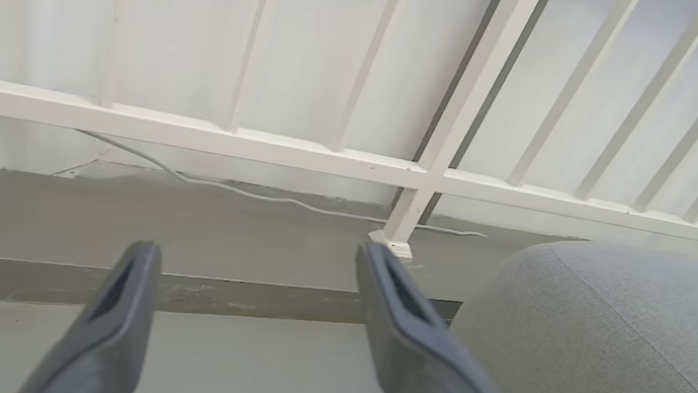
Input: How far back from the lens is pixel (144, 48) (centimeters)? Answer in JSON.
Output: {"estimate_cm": 86.7}
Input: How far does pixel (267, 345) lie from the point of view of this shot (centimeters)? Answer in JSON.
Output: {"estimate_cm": 74.9}
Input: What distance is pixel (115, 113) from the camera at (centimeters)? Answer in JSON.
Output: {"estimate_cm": 66.5}
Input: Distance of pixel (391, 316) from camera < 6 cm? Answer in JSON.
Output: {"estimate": false}
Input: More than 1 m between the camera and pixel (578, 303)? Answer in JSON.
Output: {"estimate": false}
